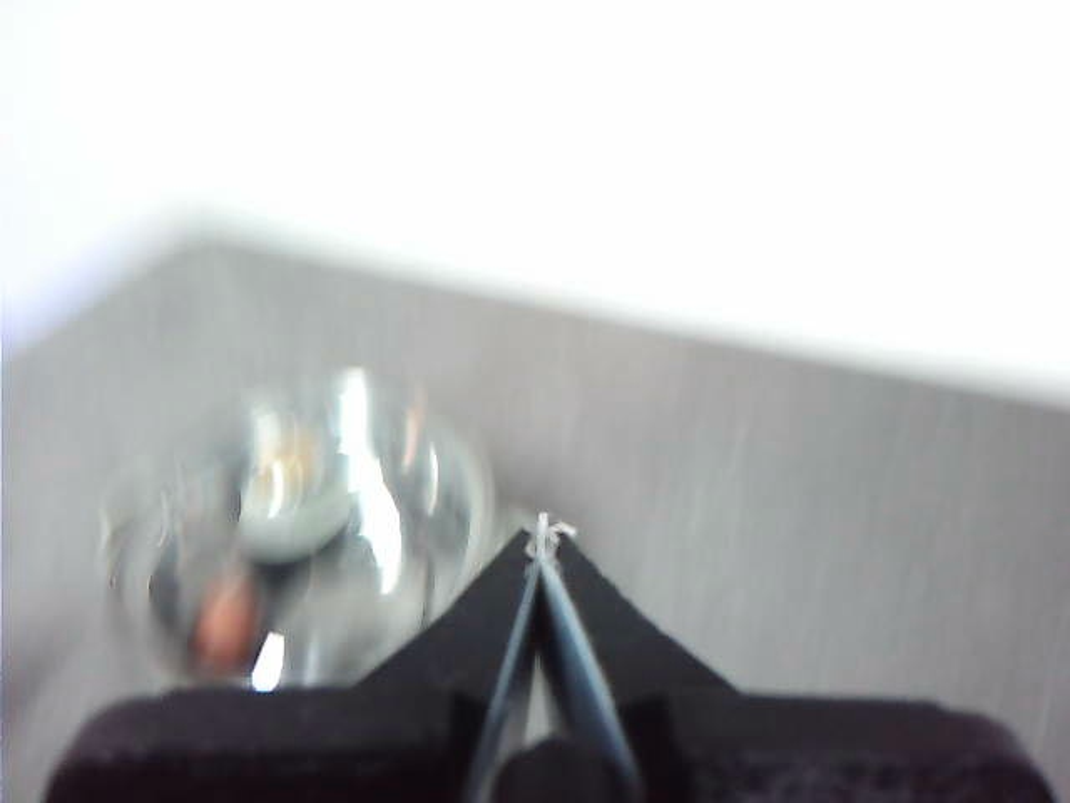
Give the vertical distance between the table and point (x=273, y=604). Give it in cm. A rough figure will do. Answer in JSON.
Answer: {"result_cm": 4}
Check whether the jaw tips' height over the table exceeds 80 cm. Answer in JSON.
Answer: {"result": false}
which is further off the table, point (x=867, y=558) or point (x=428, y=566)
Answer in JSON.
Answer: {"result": "point (x=428, y=566)"}
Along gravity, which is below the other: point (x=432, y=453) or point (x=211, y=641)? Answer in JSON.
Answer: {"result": "point (x=211, y=641)"}
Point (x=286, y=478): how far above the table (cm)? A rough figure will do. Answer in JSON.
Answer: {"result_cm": 18}
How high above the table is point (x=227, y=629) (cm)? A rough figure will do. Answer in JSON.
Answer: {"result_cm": 8}
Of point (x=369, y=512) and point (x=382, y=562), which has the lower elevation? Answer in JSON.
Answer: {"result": "point (x=382, y=562)"}
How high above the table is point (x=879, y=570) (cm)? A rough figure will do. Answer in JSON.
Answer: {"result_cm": 0}
